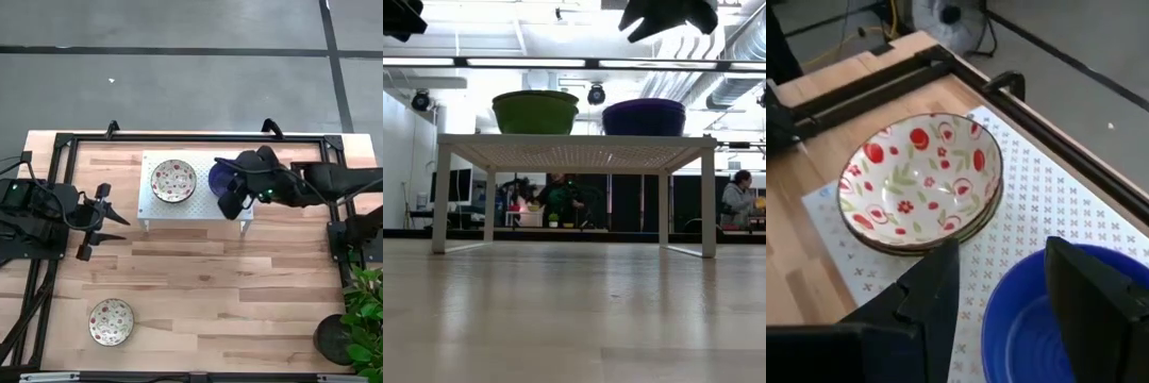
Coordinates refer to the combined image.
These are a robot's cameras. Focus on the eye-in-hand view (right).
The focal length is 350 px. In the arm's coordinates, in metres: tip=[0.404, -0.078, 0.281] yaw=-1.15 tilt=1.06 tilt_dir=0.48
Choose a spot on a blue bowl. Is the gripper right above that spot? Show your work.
Blue bowl: pixel (1028, 328)
Where the gripper would land: (1013, 363)
Offset right in the image: about 0.012 m
Offset up in the image: about 0.023 m
Image right, in the arm's axes = (cos(yaw), sin(yaw)) = (cos(-1.15), sin(-1.15)) = (0.408, -0.913)
Image up, in the arm's axes = (-sin(yaw), cos(yaw)) = (0.913, 0.408)
Move = offset right * image right + offset up * image up = 0.012 * (0.408, -0.913) + 0.023 * (0.913, 0.408) = (0.026, -0.002) m
Target = tip + move = (0.404, -0.078) + (0.026, -0.002) = (0.430, -0.080) m
Length of the move = sqrt(0.026^2 + (-0.002)^2) = 0.026 m
Lined up (within 0.02 m)? 0.026 >= 0.02, so no
